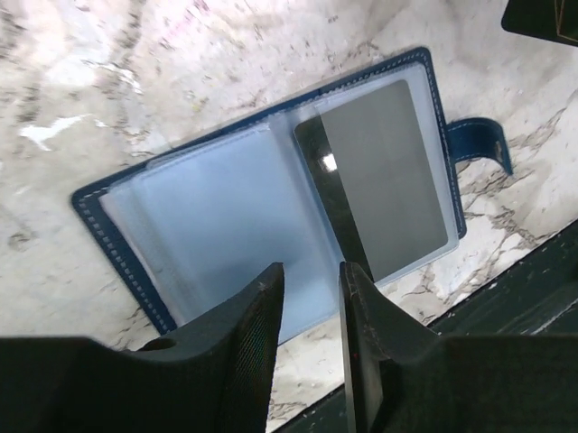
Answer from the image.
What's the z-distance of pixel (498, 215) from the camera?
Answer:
223 millimetres
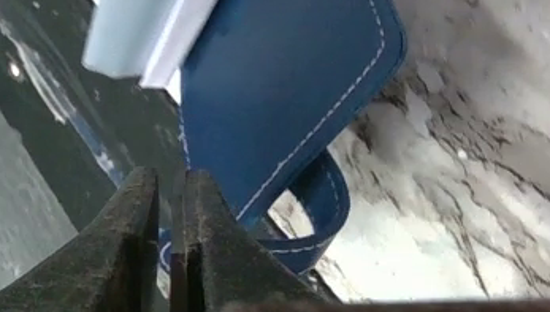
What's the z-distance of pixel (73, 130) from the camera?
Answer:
324 millimetres
